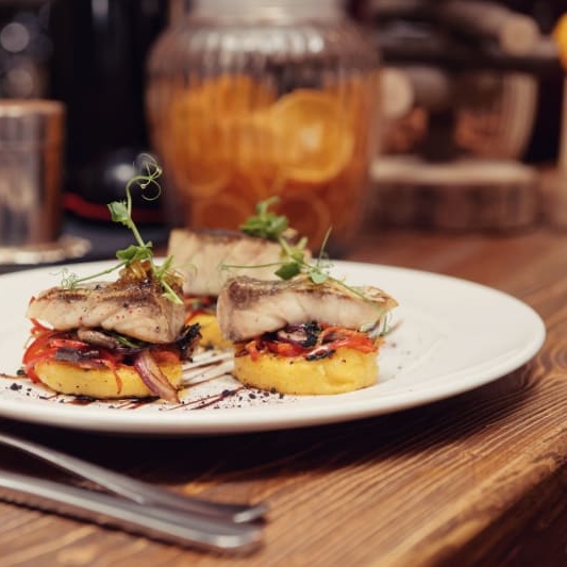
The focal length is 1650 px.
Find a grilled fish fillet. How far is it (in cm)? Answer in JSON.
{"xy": [296, 306], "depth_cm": 70.7}
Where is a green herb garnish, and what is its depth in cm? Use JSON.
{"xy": [128, 221], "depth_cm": 72.0}
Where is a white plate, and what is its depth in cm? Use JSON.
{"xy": [410, 357], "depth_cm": 74.6}
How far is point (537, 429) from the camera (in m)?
0.67
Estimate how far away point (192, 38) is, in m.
1.06
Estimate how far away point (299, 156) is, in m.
1.00
